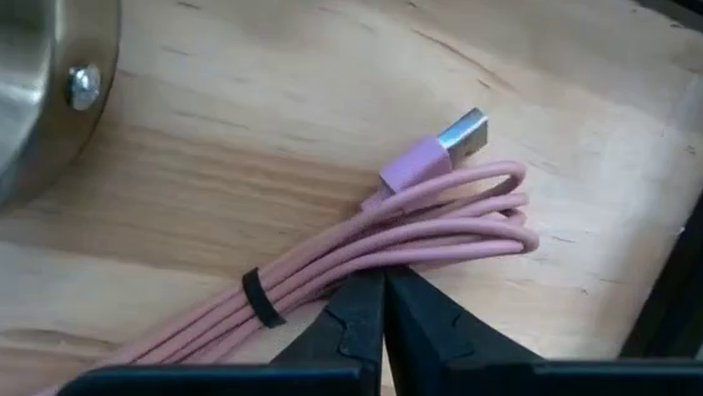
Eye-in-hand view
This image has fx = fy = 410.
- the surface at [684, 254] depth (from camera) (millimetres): 126
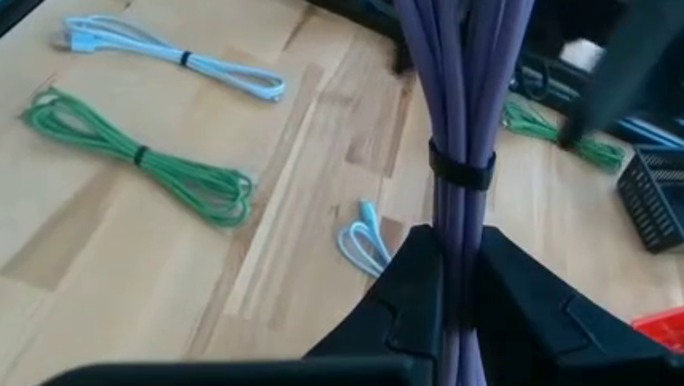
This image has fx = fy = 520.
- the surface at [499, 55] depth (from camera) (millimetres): 81
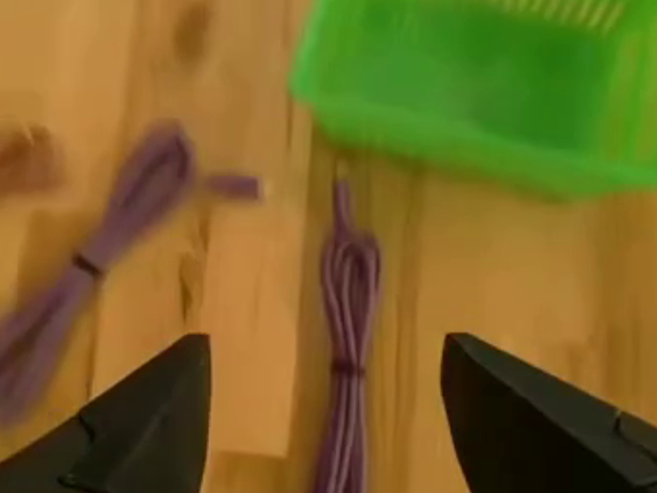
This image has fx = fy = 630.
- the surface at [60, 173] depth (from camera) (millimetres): 286
